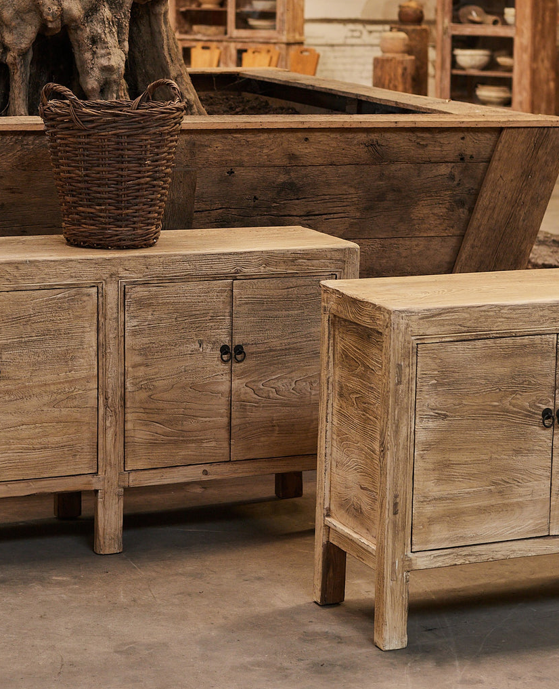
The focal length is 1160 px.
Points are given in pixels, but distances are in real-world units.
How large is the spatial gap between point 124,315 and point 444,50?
6.75 m

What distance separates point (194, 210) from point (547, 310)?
1.40 m

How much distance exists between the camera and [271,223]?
357 cm

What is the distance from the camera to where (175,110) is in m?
2.76

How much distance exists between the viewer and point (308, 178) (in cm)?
354

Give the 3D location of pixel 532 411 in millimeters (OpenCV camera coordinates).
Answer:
(524, 139, 2402)

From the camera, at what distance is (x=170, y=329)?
284 cm

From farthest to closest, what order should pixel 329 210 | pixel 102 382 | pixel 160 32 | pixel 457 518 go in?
pixel 160 32
pixel 329 210
pixel 102 382
pixel 457 518

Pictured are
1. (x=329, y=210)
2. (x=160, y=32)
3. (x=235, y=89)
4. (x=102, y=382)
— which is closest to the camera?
(x=102, y=382)

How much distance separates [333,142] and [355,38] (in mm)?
8323

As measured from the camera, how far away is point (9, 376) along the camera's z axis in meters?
2.72

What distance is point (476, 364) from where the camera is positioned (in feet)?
7.70

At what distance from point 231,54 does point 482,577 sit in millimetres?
8915

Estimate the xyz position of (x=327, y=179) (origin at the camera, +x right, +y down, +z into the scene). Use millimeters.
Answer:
(149, -507, 3572)

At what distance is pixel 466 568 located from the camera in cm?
283

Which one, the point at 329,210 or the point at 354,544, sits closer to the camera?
the point at 354,544

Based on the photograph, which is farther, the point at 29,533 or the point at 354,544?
the point at 29,533

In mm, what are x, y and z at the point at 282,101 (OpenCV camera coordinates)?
(15, -1186, 5656)

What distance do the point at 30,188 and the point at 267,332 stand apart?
85 cm

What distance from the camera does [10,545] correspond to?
2940 millimetres

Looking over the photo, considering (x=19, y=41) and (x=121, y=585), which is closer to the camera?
(x=121, y=585)

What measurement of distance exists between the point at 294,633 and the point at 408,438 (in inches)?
19.6

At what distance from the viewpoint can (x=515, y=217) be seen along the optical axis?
3.90 metres
